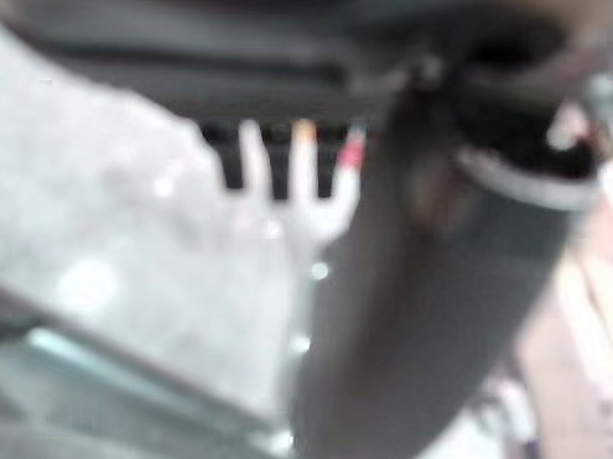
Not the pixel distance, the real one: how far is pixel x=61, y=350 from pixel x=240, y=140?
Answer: It comes to 7.0 in.
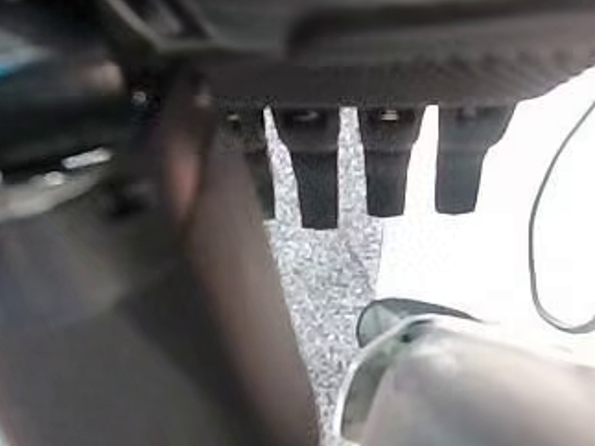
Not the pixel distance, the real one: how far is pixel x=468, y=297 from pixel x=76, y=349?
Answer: It comes to 19.1 in.
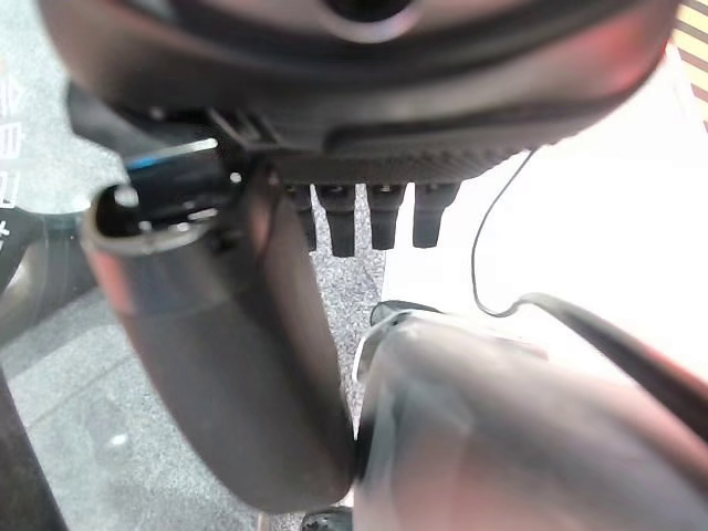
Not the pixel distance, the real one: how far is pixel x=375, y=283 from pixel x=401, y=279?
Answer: It comes to 2.4 in.
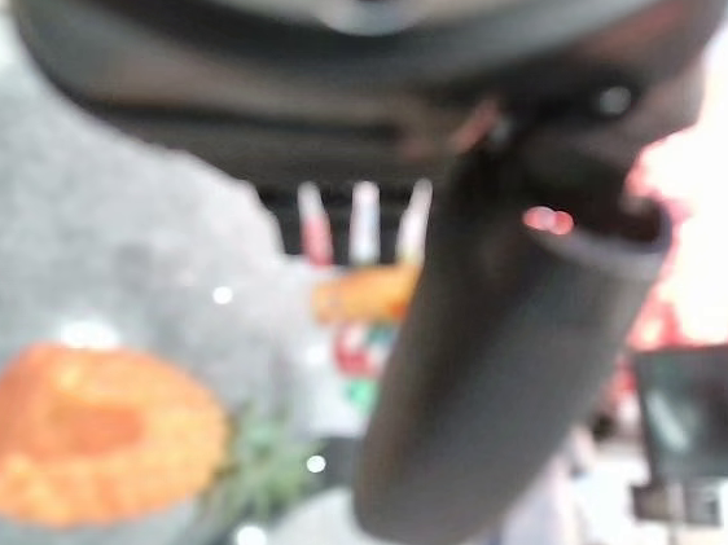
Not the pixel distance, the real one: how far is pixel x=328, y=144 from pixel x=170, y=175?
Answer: It comes to 28.3 in.
